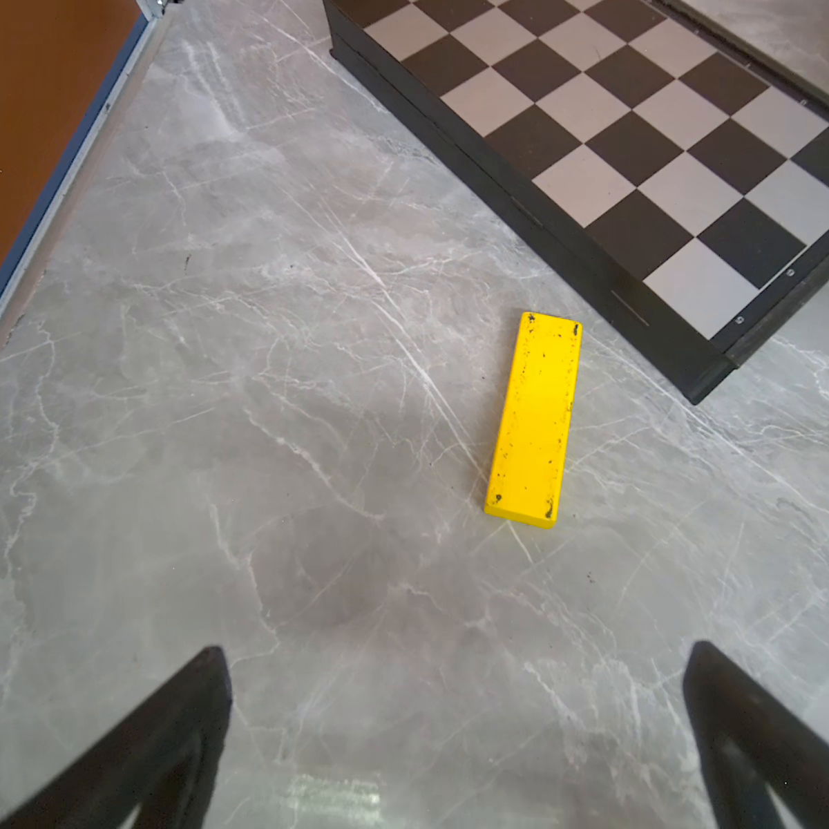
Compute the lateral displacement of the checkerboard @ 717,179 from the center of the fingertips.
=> Lining my fingers up with the checkerboard @ 717,179 takes a sideways move of 123 mm right.
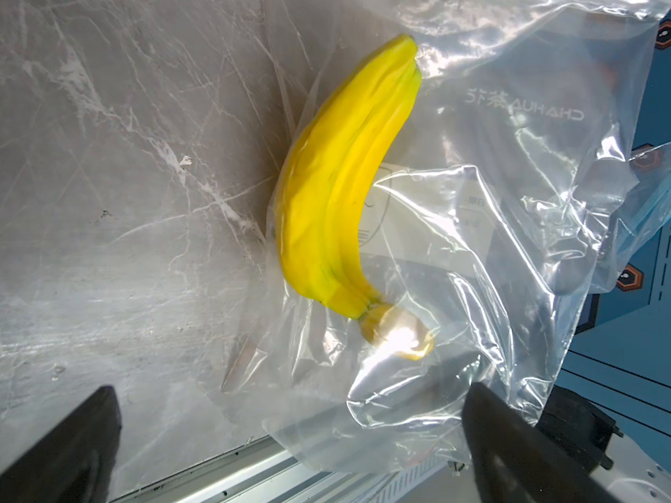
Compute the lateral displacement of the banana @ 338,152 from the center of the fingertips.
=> Lining my fingers up with the banana @ 338,152 takes a sideways move of 25 mm right.
